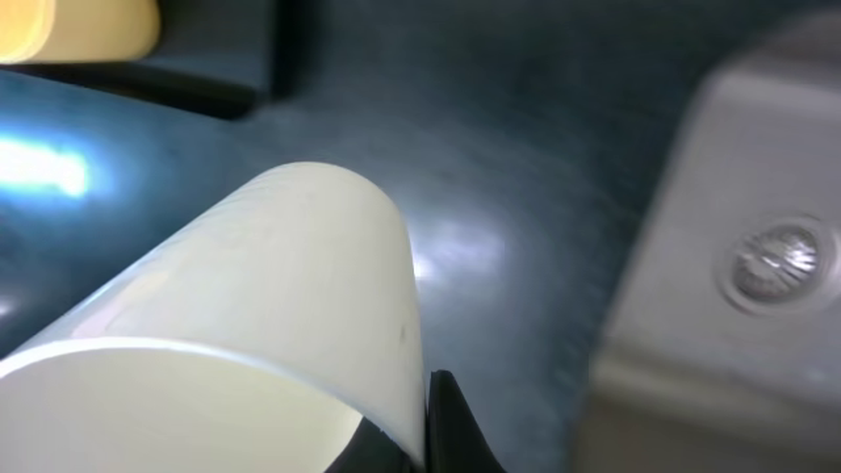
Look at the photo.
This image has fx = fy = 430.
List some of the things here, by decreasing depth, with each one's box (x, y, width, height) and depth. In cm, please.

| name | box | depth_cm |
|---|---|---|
| metal sink | [573, 12, 268, 461] | 47.5 |
| black tray | [4, 0, 276, 120] | 28.3 |

